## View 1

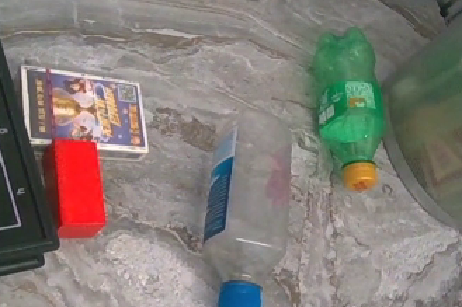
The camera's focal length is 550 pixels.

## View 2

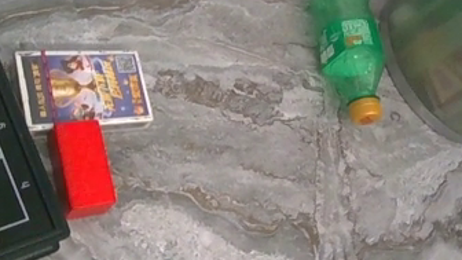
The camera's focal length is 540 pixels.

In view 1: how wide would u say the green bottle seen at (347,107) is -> 2.4 in
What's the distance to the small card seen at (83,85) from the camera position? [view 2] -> 15.2 in
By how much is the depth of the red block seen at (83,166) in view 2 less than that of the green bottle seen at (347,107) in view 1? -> 5.9 in
